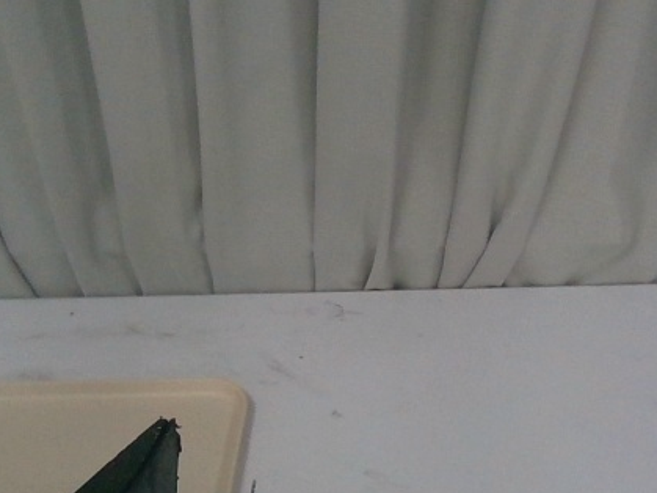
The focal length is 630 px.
What's the distance to the spot at <537, 308> from the camera position?
A. 595 millimetres B. 277 millimetres
A

I'd like the distance from the camera to the spot at <88, 241>.
A. 583 millimetres B. 937 millimetres
A

What distance separates the spot at <468, 291> from the spot at <18, 409>?
A. 192 millimetres B. 416 millimetres
B

